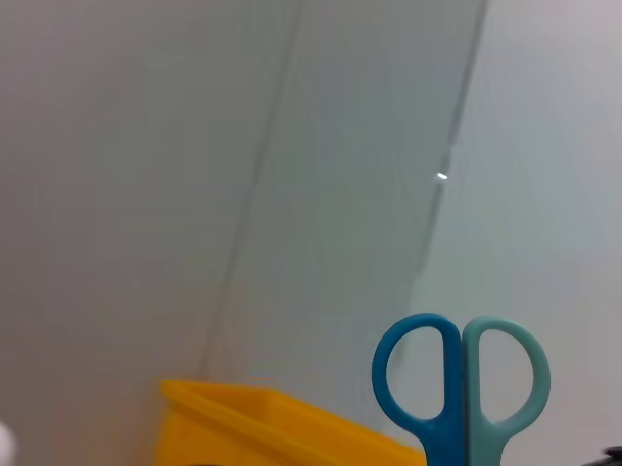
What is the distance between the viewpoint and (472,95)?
0.943m

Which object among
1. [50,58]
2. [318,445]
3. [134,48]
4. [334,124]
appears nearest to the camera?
[50,58]

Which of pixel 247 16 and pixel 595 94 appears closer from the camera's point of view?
pixel 247 16

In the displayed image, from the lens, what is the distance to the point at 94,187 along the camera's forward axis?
45.1 cm

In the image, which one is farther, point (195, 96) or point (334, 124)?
point (334, 124)

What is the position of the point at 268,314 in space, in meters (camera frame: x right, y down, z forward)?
(-0.044, 0.084, 0.640)

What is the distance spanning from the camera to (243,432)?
444 mm

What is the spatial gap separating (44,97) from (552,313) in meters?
0.669

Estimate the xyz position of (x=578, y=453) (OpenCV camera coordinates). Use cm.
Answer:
(33.0, 27.2, 77.4)

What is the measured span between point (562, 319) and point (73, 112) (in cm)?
65.3

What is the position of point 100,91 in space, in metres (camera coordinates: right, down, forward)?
(-0.149, -0.100, 0.443)

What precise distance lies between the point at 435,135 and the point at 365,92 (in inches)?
8.23

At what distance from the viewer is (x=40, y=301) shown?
430mm

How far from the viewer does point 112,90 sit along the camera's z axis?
0.451 metres

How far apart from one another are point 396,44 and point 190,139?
0.358 meters

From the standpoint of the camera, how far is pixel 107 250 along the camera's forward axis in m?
0.469

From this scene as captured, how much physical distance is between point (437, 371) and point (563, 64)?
1.534ft

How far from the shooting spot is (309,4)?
620mm

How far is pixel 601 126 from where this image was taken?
841 millimetres

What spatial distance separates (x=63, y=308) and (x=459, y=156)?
651mm

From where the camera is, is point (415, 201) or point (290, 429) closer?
point (290, 429)

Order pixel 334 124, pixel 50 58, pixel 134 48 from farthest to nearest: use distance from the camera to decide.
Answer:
pixel 334 124 > pixel 134 48 > pixel 50 58

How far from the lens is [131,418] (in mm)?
512
